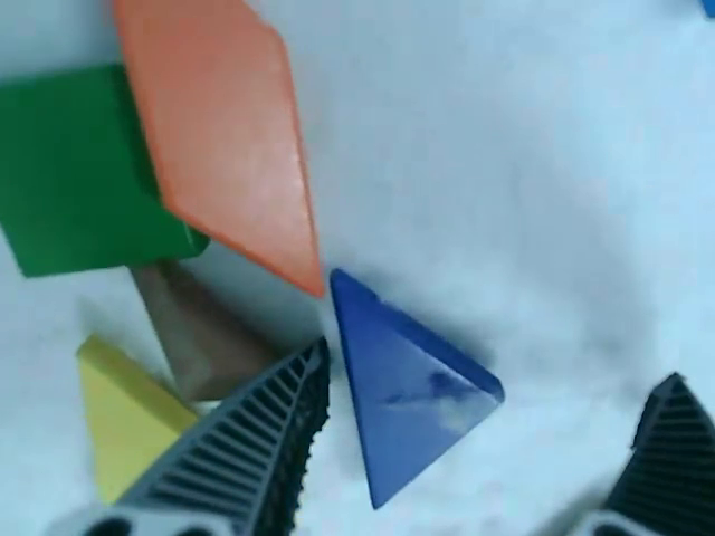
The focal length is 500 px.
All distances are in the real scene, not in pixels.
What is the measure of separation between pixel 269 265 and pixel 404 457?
0.187 ft

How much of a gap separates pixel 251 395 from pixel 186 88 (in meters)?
0.054

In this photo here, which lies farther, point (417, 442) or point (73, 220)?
point (417, 442)

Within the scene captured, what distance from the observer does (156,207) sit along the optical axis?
0.090 m

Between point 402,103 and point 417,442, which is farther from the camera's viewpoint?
point 417,442

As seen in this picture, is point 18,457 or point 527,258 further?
point 18,457

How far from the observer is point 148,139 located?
78 mm

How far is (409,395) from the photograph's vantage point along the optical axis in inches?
4.27

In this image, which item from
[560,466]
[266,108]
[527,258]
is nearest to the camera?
[266,108]

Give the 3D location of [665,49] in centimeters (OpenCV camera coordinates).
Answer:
(5.2, -3.7, 8.6)

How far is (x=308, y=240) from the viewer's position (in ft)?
0.304

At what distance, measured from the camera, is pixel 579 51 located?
0.283 ft

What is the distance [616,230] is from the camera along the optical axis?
10.1 centimetres

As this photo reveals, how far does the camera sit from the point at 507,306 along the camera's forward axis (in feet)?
0.356

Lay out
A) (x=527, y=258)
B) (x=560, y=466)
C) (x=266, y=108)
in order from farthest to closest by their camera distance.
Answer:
1. (x=560, y=466)
2. (x=527, y=258)
3. (x=266, y=108)

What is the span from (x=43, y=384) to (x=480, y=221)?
107 mm

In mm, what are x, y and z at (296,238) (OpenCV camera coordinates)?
(-11, -6, 92)

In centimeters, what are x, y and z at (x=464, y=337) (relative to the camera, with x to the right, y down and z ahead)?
(2.4, 1.5, 11.2)

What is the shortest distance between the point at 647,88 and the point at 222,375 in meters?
0.090

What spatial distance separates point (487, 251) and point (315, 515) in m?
0.087

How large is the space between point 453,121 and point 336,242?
32 millimetres

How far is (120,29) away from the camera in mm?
72

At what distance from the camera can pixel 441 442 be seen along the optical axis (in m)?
0.115
